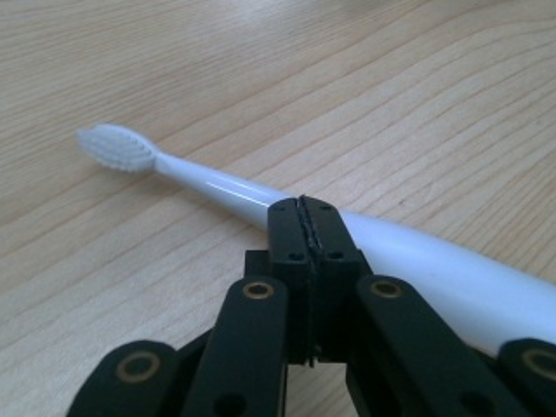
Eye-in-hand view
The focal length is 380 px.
depth of the spot at (238,195)
A. 17 in
B. 2 in
C. 9 in
D. 4 in
Answer: D.
how far is the spot at (452,73) from the spot at (459,200) in real life
Answer: 2 in.
the spot at (482,58) further than 9 in from cam
A. Yes
B. No
Answer: B.
Estimate how far from the lens the spot at (63,94) is.
A. 5 in
B. 3 in
C. 2 in
D. 9 in
Answer: A.
